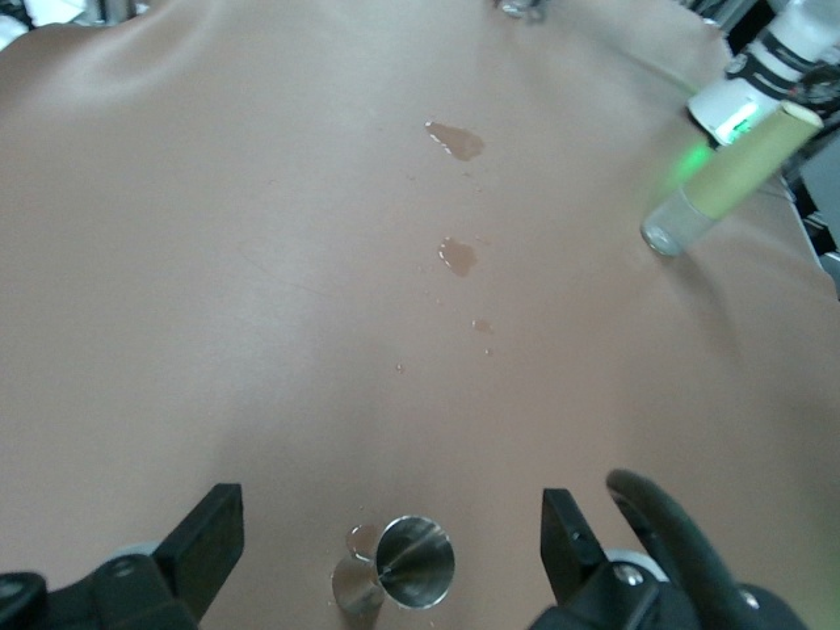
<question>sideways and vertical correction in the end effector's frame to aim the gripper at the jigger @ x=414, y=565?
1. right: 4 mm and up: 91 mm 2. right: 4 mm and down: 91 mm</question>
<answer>2</answer>
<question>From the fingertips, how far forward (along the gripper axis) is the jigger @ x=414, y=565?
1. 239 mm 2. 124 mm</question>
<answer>2</answer>
